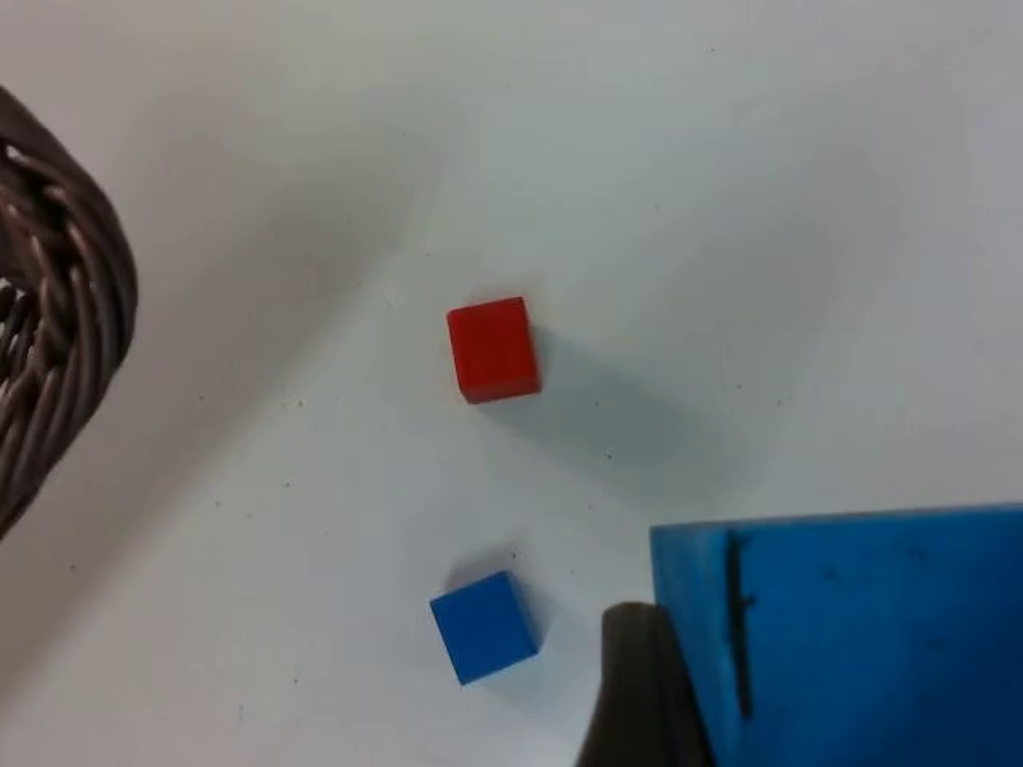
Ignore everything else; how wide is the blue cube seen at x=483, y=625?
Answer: Somewhere near 1.2 inches.
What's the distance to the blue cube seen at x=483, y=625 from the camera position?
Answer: 12.9 inches.
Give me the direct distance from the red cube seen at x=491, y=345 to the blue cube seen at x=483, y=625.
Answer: Approximately 3.8 inches.
